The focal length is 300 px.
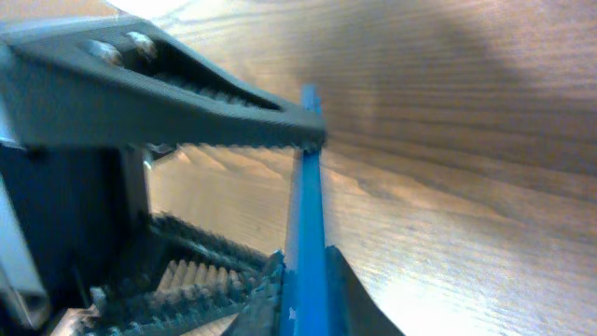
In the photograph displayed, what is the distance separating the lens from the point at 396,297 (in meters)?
0.20

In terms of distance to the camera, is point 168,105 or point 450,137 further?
point 450,137

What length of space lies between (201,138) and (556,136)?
20.2cm

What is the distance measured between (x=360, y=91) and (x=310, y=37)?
0.10 metres

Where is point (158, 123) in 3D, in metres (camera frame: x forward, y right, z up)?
(0.073, -0.033, 0.010)

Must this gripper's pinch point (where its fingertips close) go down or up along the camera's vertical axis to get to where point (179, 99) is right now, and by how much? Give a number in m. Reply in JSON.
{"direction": "up", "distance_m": 0.051}

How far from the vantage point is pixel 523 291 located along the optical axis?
167 millimetres

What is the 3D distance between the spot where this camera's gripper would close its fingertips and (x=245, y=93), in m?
0.06

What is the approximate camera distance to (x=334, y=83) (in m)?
0.29

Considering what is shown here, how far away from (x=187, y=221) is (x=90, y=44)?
0.32m

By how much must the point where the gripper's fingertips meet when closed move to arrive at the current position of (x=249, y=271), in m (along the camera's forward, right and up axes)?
(0.039, -0.020, -0.011)

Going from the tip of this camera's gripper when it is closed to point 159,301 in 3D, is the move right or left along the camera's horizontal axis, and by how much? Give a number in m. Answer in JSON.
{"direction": "left", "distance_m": 0.052}

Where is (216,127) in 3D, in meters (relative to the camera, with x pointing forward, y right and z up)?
(0.079, -0.021, 0.010)

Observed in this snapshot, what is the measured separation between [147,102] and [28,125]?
2.3 cm

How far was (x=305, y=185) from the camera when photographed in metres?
0.10

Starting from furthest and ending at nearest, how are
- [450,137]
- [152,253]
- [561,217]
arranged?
[450,137] > [561,217] > [152,253]

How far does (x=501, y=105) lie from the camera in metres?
0.20

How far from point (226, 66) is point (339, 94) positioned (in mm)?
195

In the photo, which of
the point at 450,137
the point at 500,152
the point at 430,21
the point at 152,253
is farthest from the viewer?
the point at 430,21

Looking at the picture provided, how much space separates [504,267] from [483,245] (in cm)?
1.5

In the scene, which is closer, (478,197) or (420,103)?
(478,197)

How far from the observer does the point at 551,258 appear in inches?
6.43

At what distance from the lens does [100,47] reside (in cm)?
7.1

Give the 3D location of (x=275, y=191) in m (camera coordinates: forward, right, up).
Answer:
(0.295, -0.019, -0.024)

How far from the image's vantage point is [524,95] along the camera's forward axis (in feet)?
0.63

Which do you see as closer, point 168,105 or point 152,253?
point 168,105

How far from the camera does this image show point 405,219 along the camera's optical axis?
21.5 centimetres
